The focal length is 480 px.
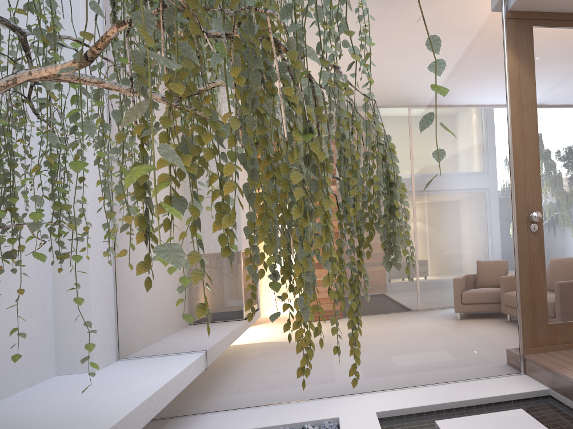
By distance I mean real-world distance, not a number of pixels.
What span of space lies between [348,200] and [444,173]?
7.21 feet

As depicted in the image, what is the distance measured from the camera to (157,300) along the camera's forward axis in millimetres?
3243

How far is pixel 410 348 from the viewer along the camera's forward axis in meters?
3.09

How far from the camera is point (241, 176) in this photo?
3277mm

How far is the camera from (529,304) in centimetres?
304

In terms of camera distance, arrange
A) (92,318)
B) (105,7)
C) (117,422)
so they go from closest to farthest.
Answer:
(117,422), (92,318), (105,7)

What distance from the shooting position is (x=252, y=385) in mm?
3152

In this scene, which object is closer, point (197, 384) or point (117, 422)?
point (117, 422)

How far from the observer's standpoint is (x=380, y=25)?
10.8ft

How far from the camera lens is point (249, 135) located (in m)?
0.77

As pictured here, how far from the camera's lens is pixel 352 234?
1.19m

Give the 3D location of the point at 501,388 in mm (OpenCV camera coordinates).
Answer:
(1355, 1111, 2779)

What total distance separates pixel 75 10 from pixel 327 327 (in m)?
2.31

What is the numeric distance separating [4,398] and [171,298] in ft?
3.08

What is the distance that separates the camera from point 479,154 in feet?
10.4

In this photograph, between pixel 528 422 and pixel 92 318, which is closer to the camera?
pixel 528 422

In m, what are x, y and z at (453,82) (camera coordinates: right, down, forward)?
(1.12, -0.93, 3.23)

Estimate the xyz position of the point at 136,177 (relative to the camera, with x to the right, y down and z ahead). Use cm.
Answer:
(-13, -3, 49)

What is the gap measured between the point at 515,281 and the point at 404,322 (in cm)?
83

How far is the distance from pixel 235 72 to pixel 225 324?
8.61ft

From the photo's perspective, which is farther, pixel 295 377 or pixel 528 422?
pixel 295 377

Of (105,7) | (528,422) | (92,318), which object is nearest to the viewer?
(528,422)

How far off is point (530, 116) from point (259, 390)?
260cm
